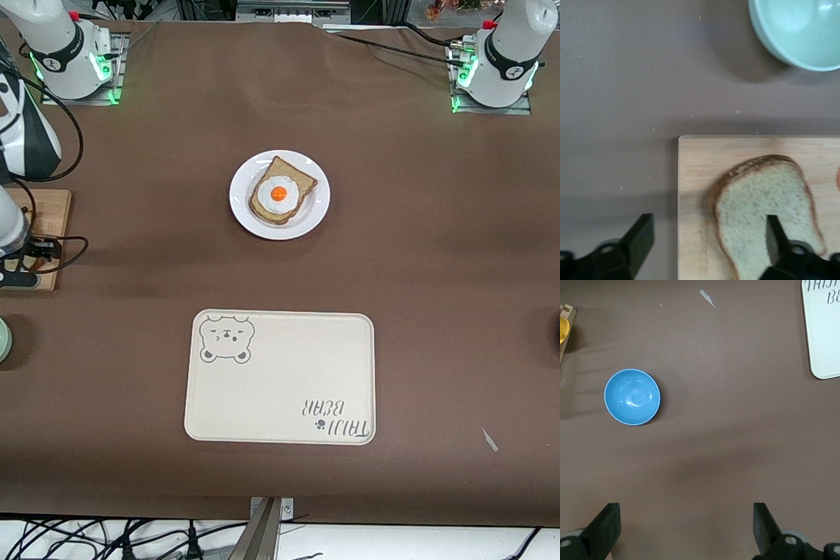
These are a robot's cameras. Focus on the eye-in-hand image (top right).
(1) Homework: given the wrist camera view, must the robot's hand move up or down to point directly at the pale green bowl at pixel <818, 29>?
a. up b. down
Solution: a.
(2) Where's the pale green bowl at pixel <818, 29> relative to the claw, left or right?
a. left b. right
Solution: b.
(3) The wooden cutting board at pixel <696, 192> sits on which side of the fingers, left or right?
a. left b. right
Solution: a.
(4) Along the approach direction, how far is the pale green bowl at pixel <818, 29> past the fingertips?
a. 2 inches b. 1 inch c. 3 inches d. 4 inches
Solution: c.
